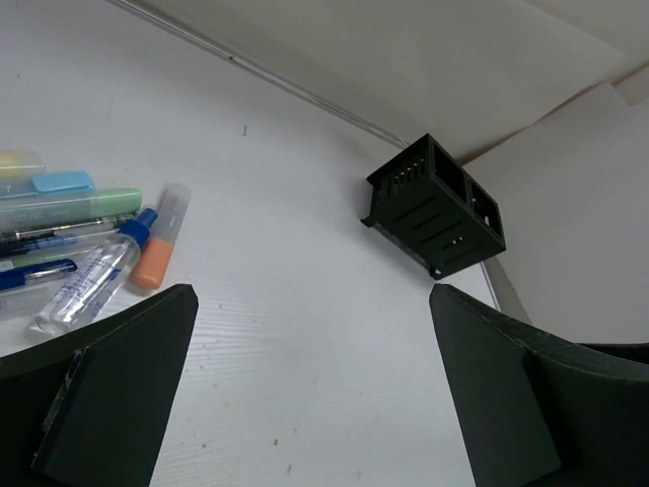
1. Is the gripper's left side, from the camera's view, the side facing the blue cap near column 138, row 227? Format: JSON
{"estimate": "yes"}
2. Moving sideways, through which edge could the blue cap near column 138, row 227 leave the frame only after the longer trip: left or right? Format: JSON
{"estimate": "right"}
